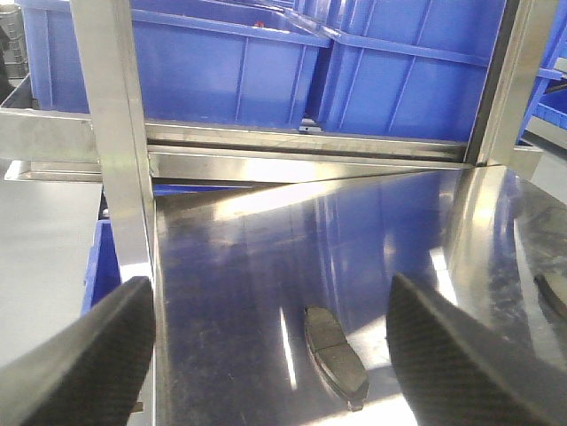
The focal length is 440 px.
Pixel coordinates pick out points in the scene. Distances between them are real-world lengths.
The straight-line distance between point column 100, row 406 and point column 280, row 159 is 24 inches.
In camera coordinates, point column 446, row 323 has a depth of 4 inches.
Looking at point column 233, row 221 and point column 100, row 406, the camera sits closer to point column 100, row 406.
The distance from the camera to point column 128, row 320 comes out to 4 inches.
Point column 24, row 390 and point column 320, row 364 are 14 inches apart.
By my estimate, point column 320, row 364 is 15 inches from the camera.
The distance from the camera to point column 24, row 390 is 3 inches.
